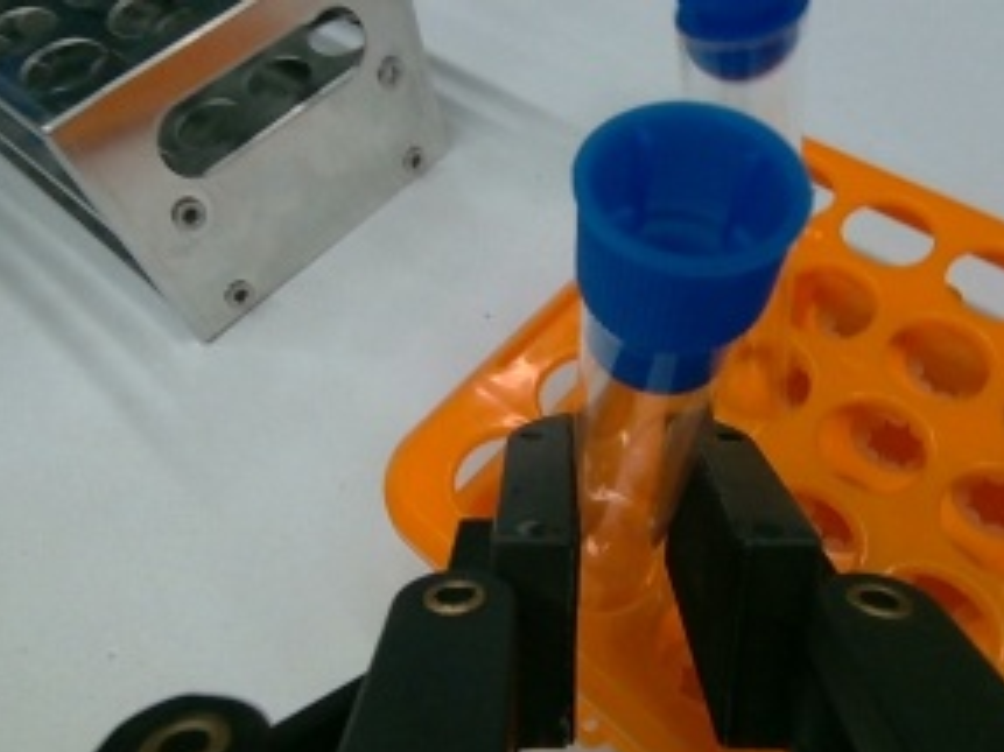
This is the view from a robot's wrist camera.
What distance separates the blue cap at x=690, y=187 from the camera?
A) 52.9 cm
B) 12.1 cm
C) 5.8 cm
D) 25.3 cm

C

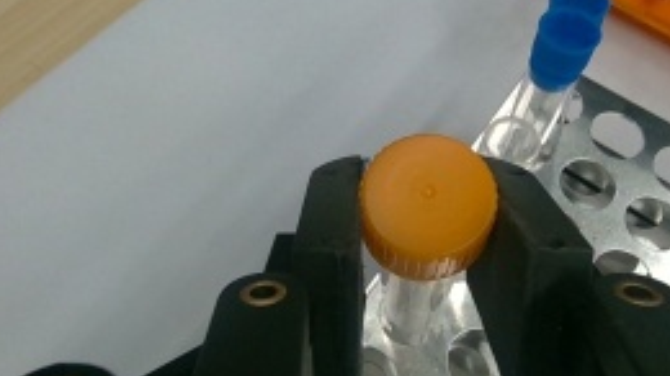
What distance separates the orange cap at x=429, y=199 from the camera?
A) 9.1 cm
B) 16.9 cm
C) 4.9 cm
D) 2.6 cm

A

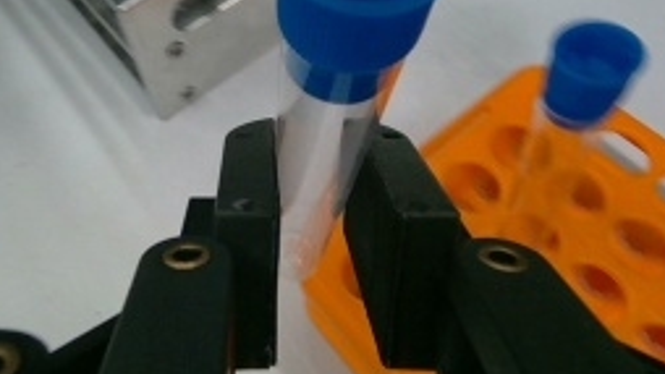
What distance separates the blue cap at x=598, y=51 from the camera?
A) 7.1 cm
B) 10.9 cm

B

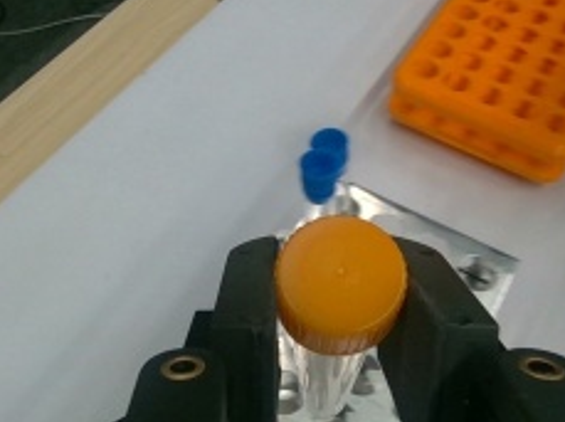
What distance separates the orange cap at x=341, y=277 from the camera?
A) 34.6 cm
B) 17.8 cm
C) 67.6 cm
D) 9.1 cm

D

